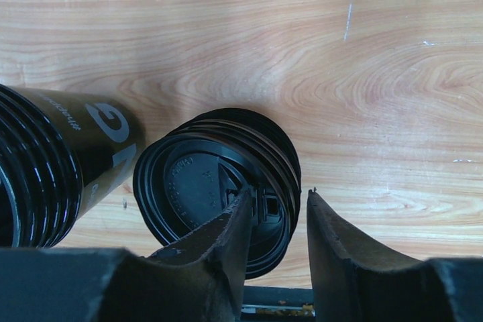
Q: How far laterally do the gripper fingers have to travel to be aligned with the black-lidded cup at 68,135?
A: Maybe 99 mm to the left.
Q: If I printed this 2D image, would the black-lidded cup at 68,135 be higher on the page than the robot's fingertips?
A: Yes.
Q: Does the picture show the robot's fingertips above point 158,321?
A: Yes.
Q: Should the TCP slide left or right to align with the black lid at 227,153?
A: The answer is left.
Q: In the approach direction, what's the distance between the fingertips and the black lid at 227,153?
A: Something like 9 mm.
